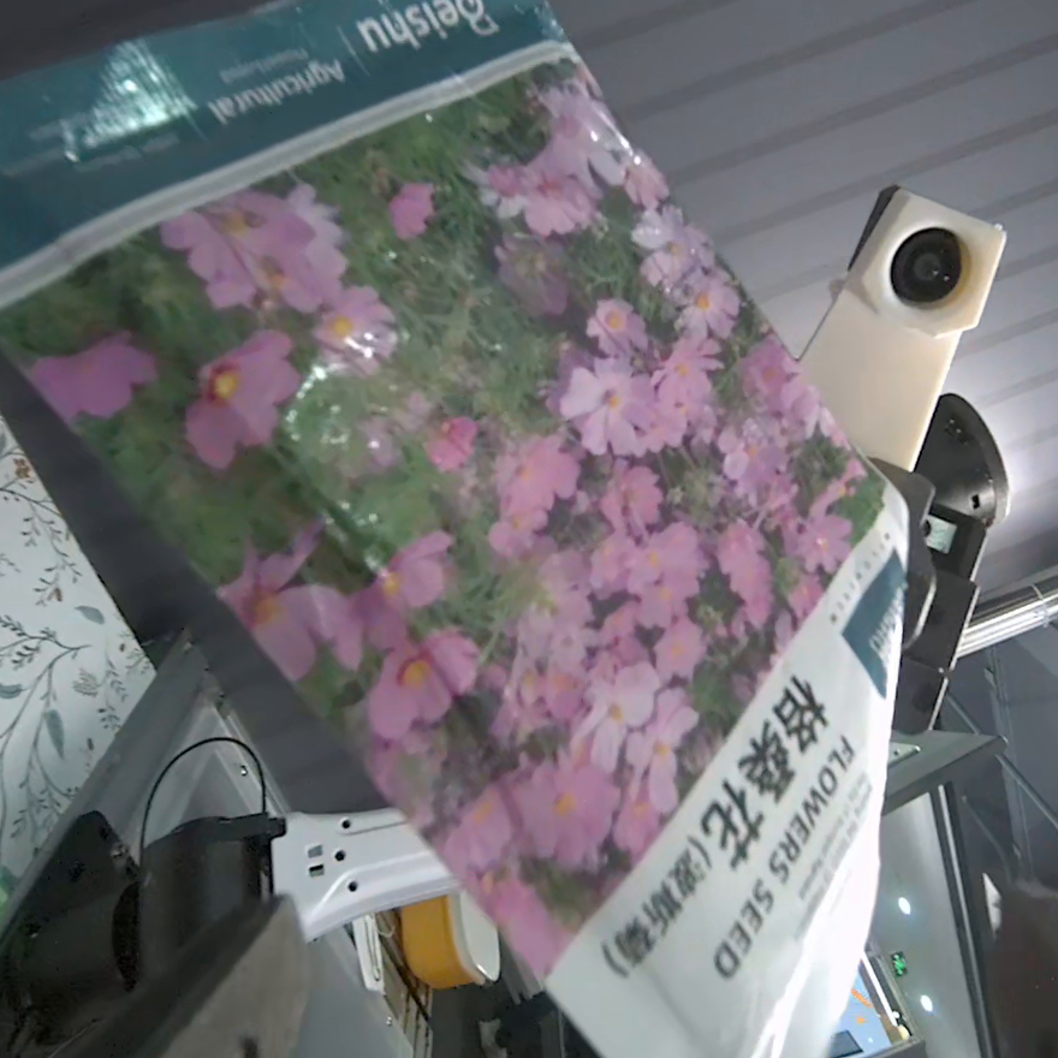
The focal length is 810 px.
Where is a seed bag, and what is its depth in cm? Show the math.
Pixel: (314, 236)
Endpoints: (165, 33), (876, 873)
Apparent size = sqrt((876 - 165)**2 + (873 - 33)**2) = 1101 px
Physical size ~ 16.2 cm
Distance = focal length * physical size / apparent size = 810 * 16.2 / 1101 = 11.9 cm
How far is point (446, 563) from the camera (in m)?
0.112
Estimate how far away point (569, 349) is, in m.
0.134
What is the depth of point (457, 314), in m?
0.124
